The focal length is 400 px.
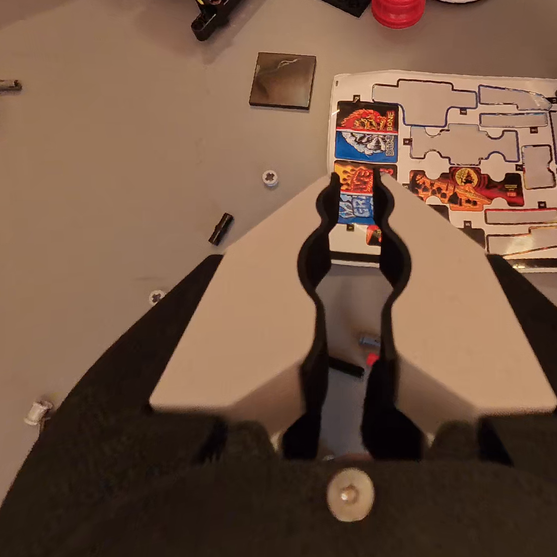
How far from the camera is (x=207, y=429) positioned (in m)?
0.068

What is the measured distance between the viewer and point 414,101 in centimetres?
19.2

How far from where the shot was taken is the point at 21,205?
9.13 inches

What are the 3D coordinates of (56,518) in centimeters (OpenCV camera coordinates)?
(-2.6, 2.8, 6.2)

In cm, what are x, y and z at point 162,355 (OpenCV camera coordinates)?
(-1.8, 1.2, 7.9)

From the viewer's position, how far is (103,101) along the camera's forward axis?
0.761 ft

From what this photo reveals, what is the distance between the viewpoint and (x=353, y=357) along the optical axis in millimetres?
186

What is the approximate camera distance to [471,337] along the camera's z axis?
71 millimetres

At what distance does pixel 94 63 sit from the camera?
9.31 inches

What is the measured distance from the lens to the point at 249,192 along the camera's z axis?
20.7 cm

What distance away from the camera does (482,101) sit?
18.5 cm
